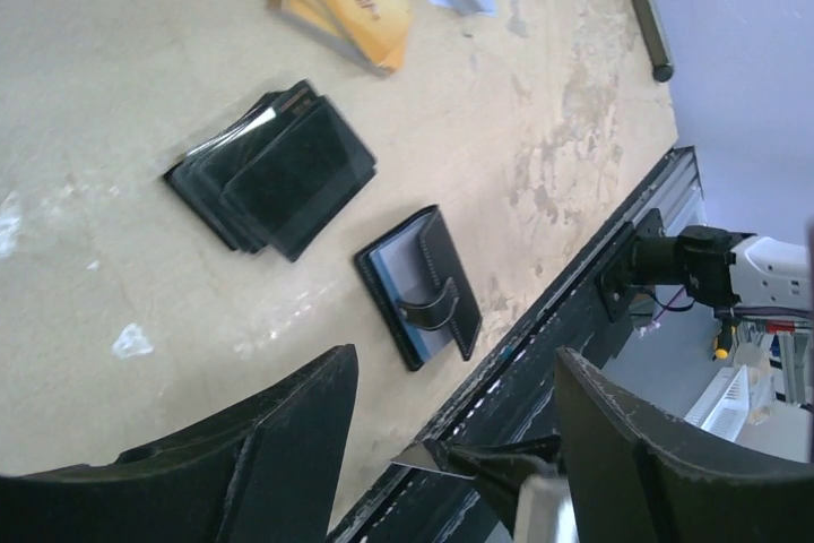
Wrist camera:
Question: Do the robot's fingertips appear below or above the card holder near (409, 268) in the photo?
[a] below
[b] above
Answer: a

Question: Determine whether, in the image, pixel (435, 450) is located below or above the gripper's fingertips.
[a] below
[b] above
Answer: a

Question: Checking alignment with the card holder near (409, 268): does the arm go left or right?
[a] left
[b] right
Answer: a

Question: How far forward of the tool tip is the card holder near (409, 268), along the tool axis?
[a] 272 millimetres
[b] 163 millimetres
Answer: b

